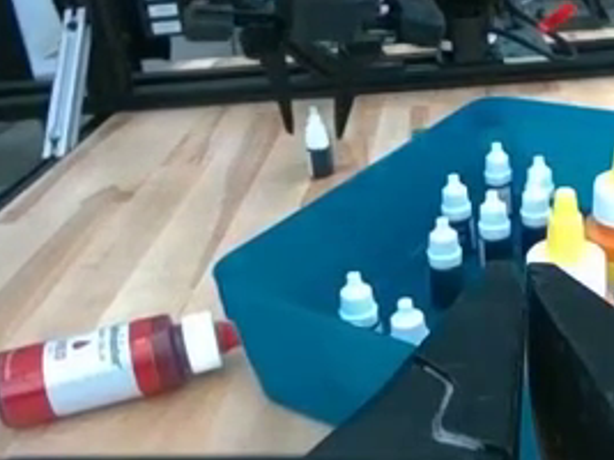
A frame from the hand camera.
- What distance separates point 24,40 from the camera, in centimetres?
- 356.7 centimetres
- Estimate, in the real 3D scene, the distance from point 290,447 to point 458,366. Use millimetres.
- 272 millimetres
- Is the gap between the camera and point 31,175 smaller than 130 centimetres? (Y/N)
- Y
